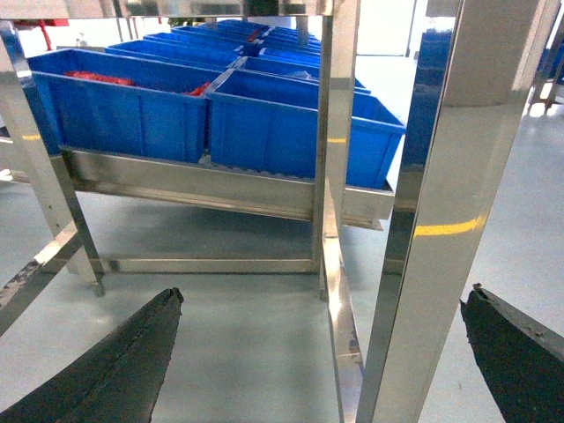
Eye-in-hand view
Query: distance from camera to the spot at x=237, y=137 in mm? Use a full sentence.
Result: In camera coordinates, the spot at x=237, y=137 has a depth of 841 mm.
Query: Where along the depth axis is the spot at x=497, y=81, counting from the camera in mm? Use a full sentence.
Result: The spot at x=497, y=81 appears at a camera distance of 153 mm.
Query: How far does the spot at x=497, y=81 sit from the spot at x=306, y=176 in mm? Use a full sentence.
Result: The actual distance between the spot at x=306, y=176 and the spot at x=497, y=81 is close to 751 mm.
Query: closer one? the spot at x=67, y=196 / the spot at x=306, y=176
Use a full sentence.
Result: Comparing the spot at x=67, y=196 with the spot at x=306, y=176, the nearer to the camera is the spot at x=67, y=196.
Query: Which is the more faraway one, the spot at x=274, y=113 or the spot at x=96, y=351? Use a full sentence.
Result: Ranking the spot at x=274, y=113 and the spot at x=96, y=351 by depth, the farther comes out as the spot at x=274, y=113.
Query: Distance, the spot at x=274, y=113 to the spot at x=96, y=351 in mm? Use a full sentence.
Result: Taking depth into account, the spot at x=274, y=113 and the spot at x=96, y=351 are 780 mm apart.
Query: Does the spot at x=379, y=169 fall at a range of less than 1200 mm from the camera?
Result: yes
